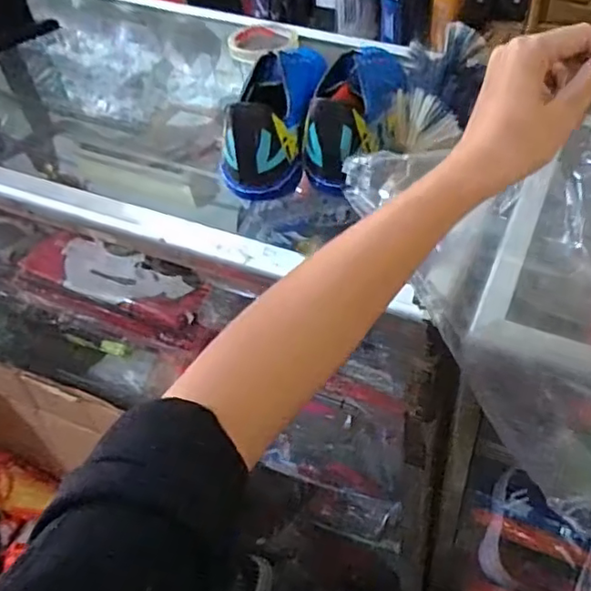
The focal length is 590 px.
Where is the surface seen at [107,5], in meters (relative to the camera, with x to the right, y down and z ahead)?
(-0.741, -1.202, 2.621)

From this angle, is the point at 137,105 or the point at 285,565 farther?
the point at 137,105

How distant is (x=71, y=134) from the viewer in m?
1.033

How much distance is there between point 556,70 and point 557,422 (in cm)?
33.8

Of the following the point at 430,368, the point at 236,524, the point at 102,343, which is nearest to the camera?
the point at 430,368

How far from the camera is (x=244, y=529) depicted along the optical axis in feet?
3.838

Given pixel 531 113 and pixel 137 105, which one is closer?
pixel 531 113

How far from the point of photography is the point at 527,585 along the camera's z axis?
102.1cm

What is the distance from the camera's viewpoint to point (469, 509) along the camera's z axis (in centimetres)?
105.1

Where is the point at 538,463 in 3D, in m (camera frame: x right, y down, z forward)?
(0.234, 0.162, 0.535)

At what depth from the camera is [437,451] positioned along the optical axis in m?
0.632

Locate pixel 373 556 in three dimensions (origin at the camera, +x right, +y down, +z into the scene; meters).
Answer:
(0.147, 0.468, 1.055)

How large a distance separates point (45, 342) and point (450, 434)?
870mm

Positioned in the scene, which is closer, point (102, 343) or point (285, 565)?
point (102, 343)

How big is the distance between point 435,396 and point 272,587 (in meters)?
0.762

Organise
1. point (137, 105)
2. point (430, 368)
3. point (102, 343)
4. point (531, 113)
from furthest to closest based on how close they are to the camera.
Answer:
point (137, 105), point (102, 343), point (430, 368), point (531, 113)

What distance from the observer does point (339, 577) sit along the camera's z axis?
1.044 meters

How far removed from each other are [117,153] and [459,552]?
0.875m

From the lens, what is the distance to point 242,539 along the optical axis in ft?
3.822

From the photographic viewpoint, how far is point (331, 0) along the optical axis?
7.182ft

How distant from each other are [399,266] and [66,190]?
42.8 cm

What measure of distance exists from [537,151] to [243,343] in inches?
8.16

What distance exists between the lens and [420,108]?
1.979ft
